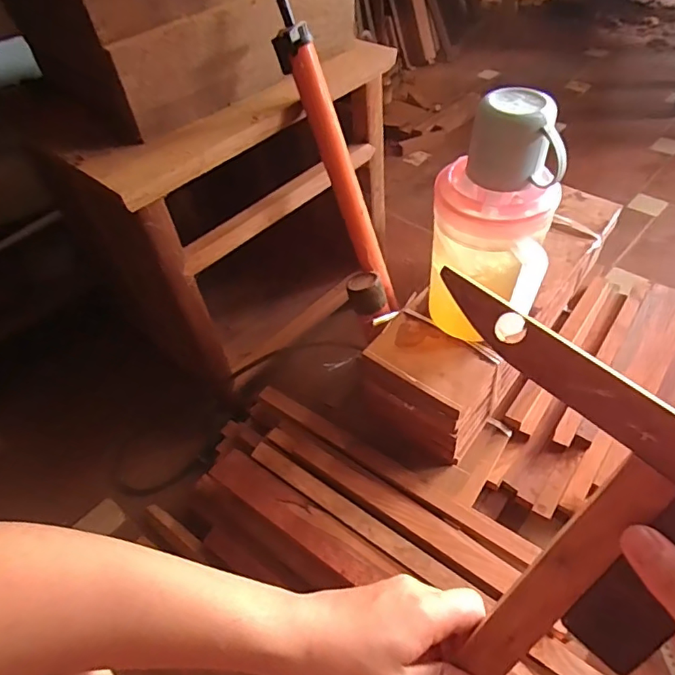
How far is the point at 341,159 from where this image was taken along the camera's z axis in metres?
0.70

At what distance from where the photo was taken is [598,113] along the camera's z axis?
160.5 centimetres

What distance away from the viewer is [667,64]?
1.82 meters

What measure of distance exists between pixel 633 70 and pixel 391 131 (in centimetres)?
97.0

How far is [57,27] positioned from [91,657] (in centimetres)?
77.0

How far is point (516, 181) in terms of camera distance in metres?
0.53

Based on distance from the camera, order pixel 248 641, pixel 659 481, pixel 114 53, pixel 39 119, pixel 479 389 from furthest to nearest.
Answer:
pixel 39 119 > pixel 479 389 > pixel 114 53 > pixel 248 641 > pixel 659 481

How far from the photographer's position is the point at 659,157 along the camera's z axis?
140.8 centimetres

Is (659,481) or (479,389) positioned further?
(479,389)

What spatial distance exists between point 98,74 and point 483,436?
833mm

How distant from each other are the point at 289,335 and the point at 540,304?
45.0 cm

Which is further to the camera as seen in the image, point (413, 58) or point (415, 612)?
point (413, 58)

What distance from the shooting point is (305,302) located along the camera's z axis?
39.79 inches

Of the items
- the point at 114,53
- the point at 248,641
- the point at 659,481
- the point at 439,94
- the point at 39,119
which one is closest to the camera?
the point at 659,481

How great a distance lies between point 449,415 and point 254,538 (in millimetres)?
316

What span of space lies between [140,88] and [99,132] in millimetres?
336

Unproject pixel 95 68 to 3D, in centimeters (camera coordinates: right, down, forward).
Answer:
(-37.7, -41.9, 78.4)

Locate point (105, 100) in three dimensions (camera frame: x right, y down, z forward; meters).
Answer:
(-0.386, -0.395, 0.838)

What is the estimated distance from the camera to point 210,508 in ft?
2.38

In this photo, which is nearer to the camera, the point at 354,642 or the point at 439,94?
the point at 354,642

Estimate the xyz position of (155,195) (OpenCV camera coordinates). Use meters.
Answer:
(-0.207, -0.161, 0.572)

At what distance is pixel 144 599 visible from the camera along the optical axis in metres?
0.28

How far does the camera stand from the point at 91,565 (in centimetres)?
28.1
